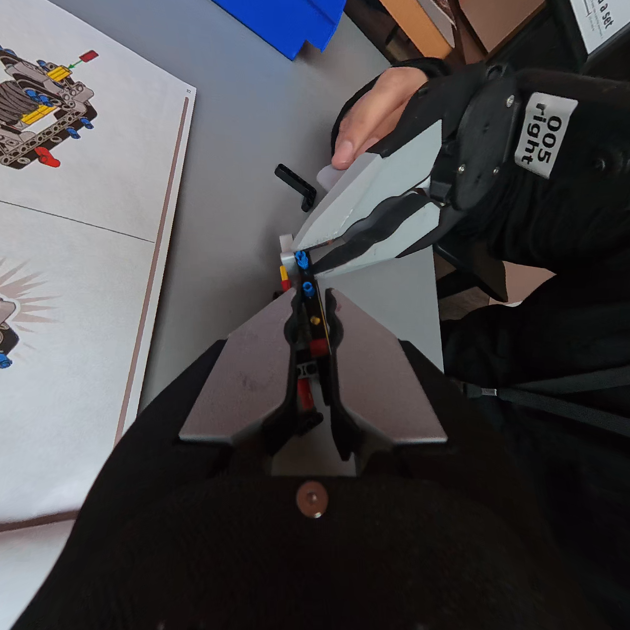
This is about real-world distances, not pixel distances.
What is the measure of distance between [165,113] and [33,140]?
0.253 feet

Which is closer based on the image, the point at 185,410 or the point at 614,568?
the point at 185,410

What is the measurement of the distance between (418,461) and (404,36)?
663 millimetres

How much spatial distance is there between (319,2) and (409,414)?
0.338 meters

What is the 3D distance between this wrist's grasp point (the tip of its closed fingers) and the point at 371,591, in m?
0.126

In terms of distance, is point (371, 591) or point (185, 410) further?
point (185, 410)

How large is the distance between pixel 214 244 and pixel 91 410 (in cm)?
11.2

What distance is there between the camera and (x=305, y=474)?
0.172 meters

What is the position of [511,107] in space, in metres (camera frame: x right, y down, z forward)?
(0.115, -0.121, 0.154)

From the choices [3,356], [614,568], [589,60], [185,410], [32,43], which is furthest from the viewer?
[589,60]

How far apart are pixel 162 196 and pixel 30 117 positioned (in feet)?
0.208

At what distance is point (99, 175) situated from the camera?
0.144m

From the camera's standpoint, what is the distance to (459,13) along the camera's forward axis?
12.551ft

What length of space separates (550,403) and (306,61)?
441 mm

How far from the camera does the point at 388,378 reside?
80 millimetres

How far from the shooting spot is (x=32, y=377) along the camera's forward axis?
0.110m

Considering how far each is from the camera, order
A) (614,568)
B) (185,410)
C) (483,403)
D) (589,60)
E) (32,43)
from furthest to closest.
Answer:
(589,60) > (483,403) > (614,568) > (32,43) > (185,410)

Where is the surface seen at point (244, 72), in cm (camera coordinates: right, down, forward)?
(-6.2, -21.4, 23.3)

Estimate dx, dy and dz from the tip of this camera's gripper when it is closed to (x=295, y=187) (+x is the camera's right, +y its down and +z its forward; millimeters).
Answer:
(-17, -96, 77)

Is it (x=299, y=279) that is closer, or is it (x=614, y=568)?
(x=299, y=279)

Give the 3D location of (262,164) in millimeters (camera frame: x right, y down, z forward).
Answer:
(-43, -124, 218)

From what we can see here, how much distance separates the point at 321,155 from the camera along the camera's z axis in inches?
10.44

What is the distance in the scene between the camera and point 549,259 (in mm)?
347

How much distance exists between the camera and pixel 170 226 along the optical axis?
0.158 metres

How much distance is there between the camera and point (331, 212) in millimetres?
139

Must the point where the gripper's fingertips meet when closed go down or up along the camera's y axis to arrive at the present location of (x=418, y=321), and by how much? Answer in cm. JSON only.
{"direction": "down", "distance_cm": 2.2}

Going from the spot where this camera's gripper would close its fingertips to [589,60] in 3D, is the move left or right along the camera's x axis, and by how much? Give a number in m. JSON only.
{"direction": "right", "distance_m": 0.529}
